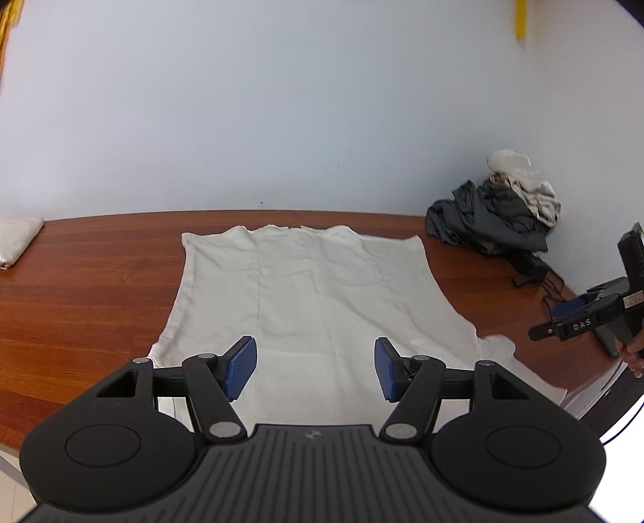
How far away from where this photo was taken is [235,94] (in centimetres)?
62.5

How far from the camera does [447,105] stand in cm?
72.0

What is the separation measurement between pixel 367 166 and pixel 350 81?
0.24 m

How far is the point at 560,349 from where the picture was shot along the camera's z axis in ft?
1.45

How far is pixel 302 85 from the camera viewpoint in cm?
64.3

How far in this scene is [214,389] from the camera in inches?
3.06

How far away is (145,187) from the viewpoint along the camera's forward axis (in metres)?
0.70

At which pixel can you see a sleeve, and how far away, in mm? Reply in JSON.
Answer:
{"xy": [519, 366], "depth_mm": 404}

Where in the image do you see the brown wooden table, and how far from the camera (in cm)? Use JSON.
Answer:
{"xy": [81, 290], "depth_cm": 43.5}

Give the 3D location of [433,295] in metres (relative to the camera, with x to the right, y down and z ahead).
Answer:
(0.212, 0.044, 0.543)

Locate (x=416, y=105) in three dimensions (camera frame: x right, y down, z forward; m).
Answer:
(0.264, -0.459, 0.714)

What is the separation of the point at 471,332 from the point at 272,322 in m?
0.33

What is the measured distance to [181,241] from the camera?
0.62 meters

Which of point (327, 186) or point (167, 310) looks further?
point (327, 186)

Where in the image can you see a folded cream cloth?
[16, 241]

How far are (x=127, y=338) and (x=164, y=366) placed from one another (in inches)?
3.84

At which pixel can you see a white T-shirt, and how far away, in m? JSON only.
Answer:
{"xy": [310, 298], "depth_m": 0.499}

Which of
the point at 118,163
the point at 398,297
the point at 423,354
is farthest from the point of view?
the point at 118,163

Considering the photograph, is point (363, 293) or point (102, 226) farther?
point (102, 226)

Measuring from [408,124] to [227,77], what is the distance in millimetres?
493

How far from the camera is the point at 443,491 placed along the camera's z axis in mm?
41
